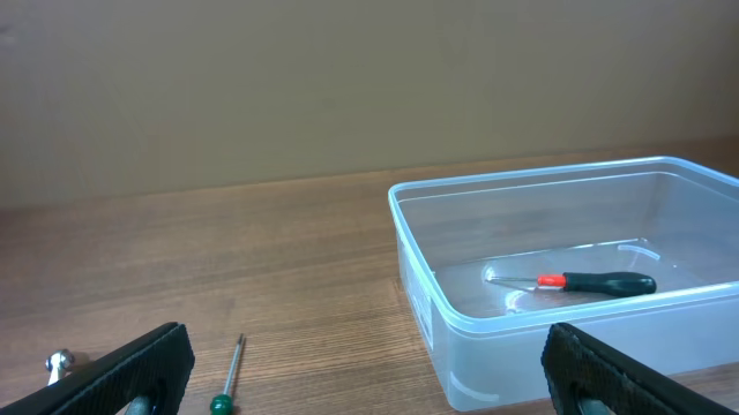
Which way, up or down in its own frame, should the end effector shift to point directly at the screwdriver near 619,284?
Down.
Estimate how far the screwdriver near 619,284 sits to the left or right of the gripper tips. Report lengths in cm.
22.7 cm to the right.
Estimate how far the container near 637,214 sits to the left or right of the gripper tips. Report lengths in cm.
28.4 cm to the right.
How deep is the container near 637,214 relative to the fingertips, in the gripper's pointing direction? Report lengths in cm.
28.1 cm.
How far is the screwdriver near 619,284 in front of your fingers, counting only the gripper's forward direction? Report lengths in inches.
8.0 in.
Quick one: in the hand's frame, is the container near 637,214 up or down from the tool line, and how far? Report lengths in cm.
10.7 cm down.
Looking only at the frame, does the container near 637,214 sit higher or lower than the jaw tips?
Higher.
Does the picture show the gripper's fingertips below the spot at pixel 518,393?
No.
